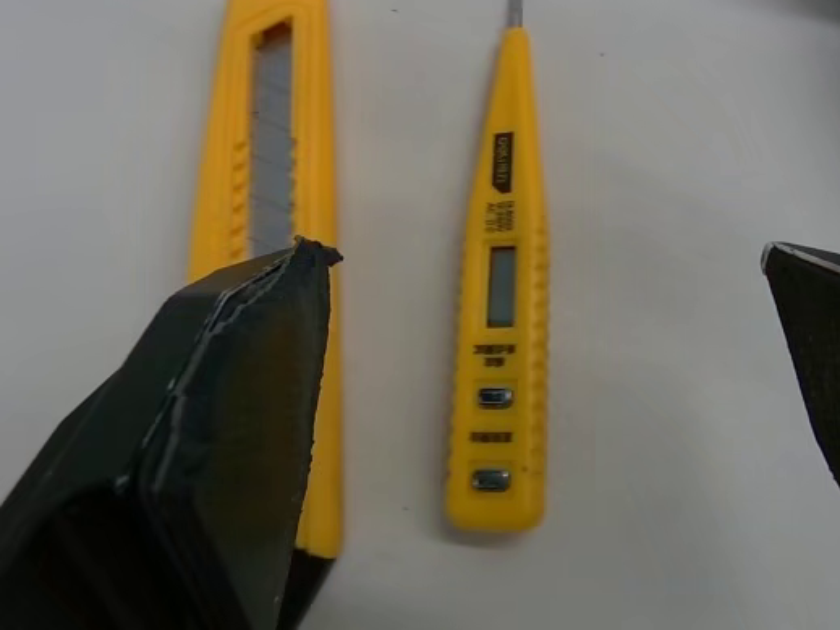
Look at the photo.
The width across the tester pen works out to 0.7 in.
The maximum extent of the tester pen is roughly 4.6 in.
